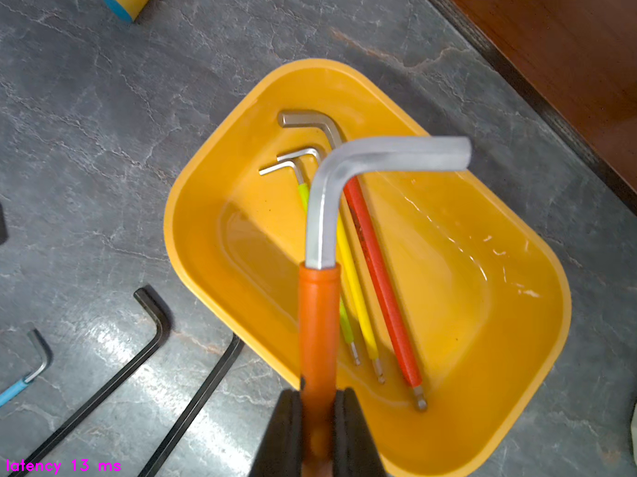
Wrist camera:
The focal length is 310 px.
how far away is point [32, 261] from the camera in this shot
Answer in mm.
about 234 millimetres

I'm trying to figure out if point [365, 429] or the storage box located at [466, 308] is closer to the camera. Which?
point [365, 429]

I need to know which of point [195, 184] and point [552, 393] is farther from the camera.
point [552, 393]

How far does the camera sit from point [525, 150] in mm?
about 270 millimetres

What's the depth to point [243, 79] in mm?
about 254 millimetres

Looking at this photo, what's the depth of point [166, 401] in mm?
about 236 millimetres

